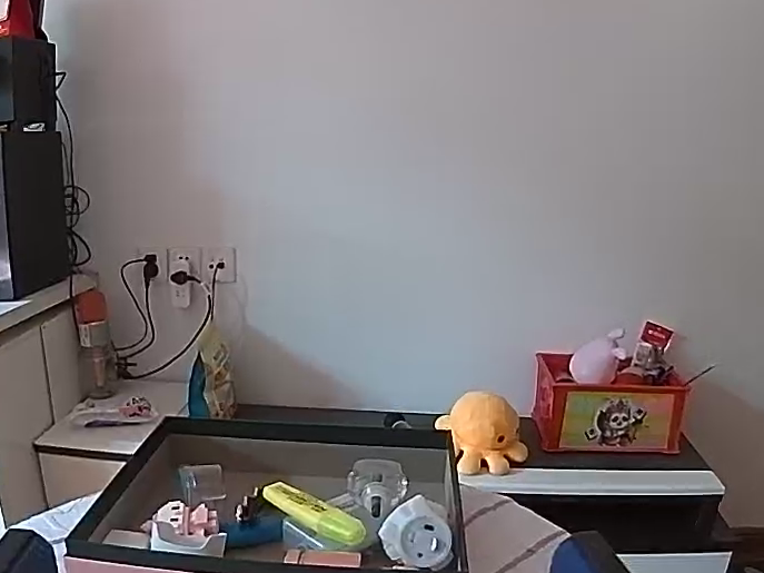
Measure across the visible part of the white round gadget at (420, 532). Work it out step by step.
Real size ≈ 5.2 cm
Opposite edges: (379, 532), (452, 532)
Apparent size = 452 - 379 = 73 px
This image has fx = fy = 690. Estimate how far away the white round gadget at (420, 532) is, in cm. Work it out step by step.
Depth = focal length * real size / apparent size = 690 * 5.2 / 73 = 49.2 cm
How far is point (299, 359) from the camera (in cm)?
168.5
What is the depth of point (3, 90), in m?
1.34
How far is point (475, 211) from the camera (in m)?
1.52
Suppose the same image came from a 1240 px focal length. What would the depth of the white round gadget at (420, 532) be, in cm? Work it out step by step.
Depth = focal length * real size / apparent size = 1240 * 5.2 / 73 = 88.3 cm
